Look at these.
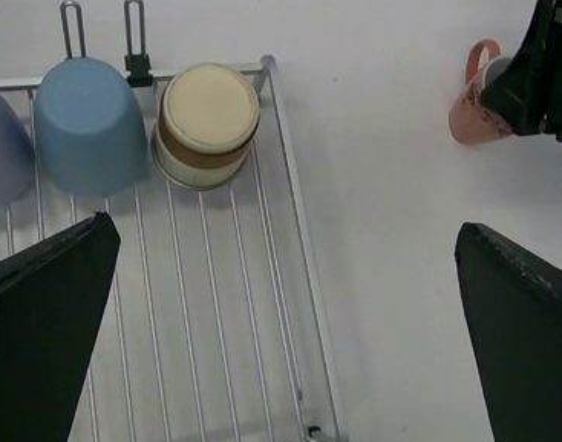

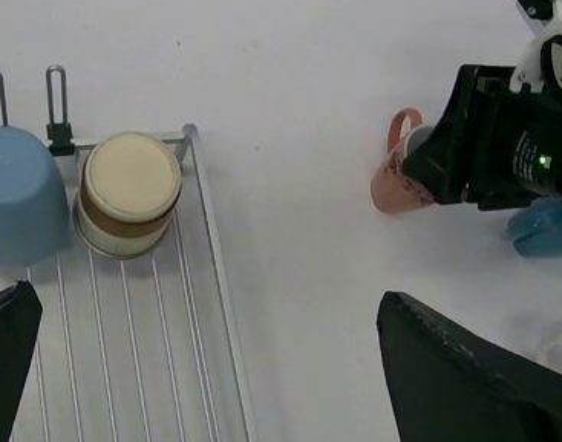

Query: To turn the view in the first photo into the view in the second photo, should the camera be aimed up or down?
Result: up
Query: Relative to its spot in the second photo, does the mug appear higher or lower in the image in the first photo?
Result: higher
